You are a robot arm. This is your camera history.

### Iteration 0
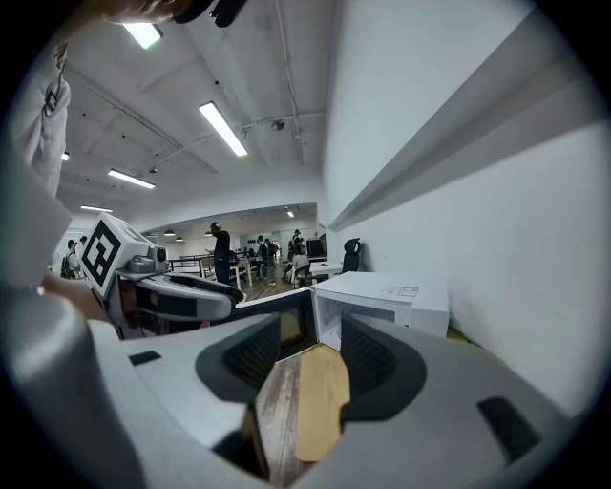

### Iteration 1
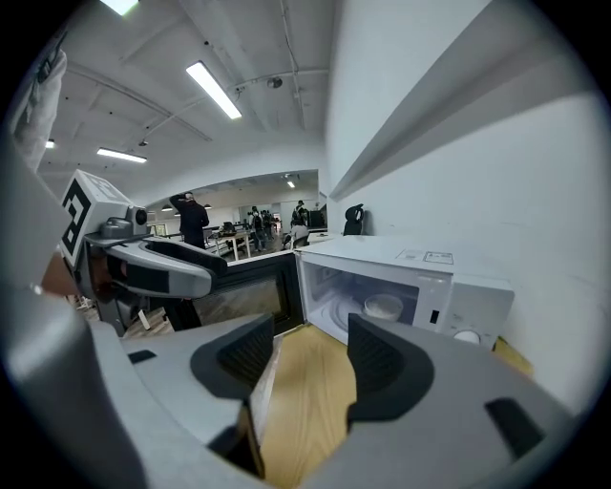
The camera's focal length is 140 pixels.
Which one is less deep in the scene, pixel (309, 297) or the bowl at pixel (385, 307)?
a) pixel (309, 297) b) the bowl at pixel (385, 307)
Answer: b) the bowl at pixel (385, 307)
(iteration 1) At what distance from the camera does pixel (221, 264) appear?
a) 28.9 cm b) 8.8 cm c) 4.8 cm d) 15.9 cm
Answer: d) 15.9 cm
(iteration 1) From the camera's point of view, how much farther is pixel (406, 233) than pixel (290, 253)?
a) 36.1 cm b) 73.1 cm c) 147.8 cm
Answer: a) 36.1 cm
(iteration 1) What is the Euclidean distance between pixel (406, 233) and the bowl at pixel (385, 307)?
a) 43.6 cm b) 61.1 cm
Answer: b) 61.1 cm
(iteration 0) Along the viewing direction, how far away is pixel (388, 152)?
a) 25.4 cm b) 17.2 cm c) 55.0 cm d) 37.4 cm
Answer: c) 55.0 cm
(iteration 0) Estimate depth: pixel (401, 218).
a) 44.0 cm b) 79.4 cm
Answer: b) 79.4 cm
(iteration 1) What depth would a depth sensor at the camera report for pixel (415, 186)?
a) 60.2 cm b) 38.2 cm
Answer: a) 60.2 cm
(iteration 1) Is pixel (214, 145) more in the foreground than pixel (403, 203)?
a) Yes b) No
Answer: b) No
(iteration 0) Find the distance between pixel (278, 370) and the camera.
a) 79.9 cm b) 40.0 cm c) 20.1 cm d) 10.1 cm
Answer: b) 40.0 cm
